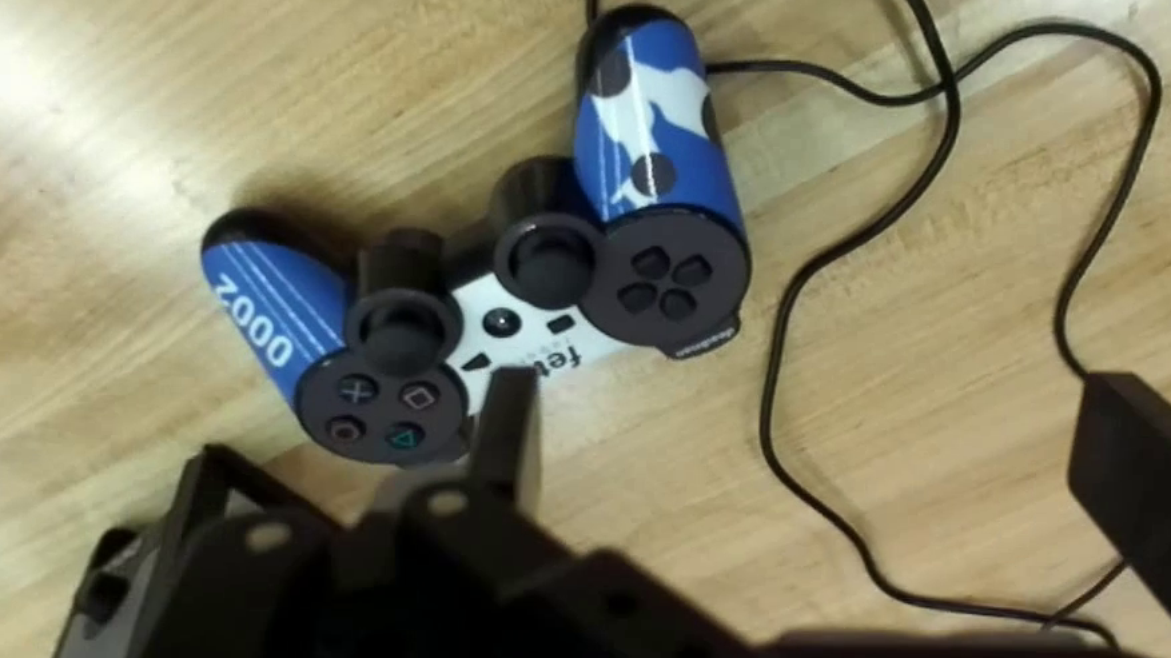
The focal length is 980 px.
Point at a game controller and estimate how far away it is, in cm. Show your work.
Position in the image: (597, 267)
Opposite edges: (275, 384), (722, 148)
Apparent size = √((722 − 275)² + (384 − 148)²) = 505 px
Actual size ≈ 13.3 cm
Distance from the camera = focal length × actual size / apparent size = 980 × 13.3 / 505 = 25.8 cm
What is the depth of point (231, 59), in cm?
27.0
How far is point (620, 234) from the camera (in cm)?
23.5
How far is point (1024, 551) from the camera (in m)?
0.378
